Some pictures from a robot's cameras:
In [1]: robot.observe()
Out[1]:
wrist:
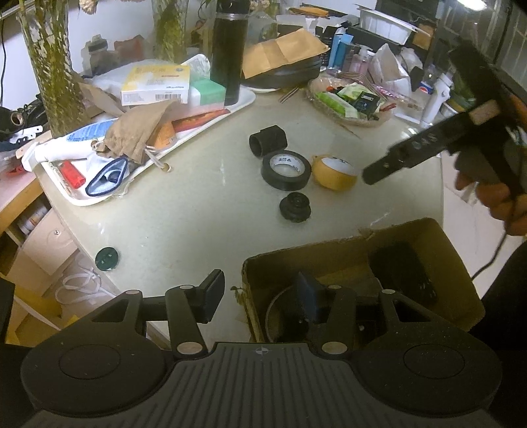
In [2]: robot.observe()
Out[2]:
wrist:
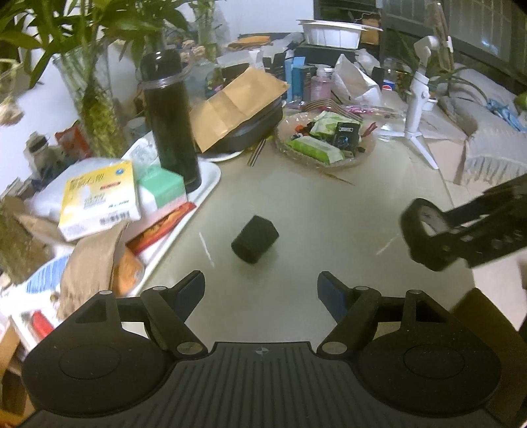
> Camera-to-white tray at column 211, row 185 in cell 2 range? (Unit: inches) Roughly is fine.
16 inches
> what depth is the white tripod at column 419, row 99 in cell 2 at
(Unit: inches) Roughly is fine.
17 inches
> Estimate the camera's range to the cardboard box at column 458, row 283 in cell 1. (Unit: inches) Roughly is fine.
8 inches
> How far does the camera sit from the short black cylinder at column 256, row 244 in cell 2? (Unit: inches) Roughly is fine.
11 inches
